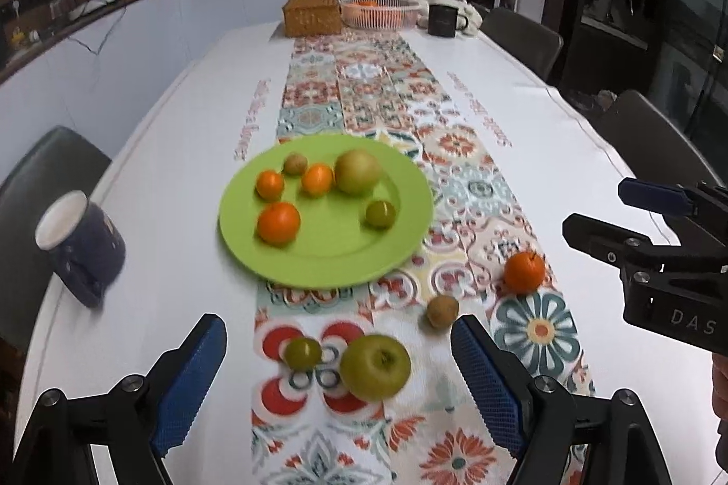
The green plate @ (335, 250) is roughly 214 mm across.
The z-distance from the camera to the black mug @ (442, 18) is 726 mm.
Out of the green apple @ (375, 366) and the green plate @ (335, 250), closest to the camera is the green apple.
